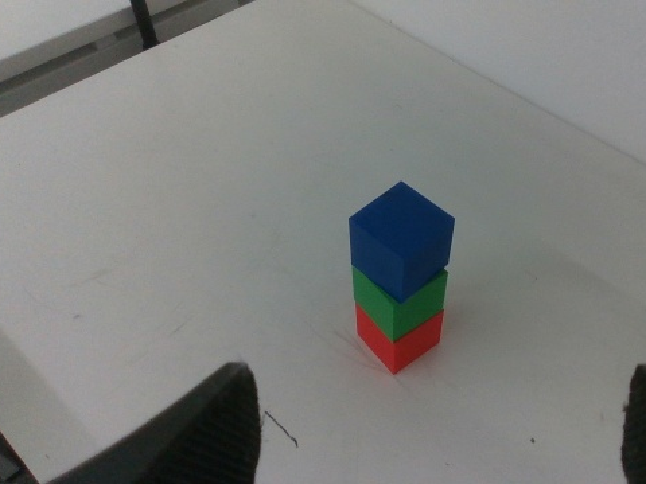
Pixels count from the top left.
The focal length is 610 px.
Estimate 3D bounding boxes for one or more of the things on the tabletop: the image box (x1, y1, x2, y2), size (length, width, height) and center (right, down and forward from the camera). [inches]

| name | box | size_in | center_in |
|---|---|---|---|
| red cube | [355, 304, 444, 374] | [2.6, 1.5, 1.7] | [2.4, 3.2, 18.9] |

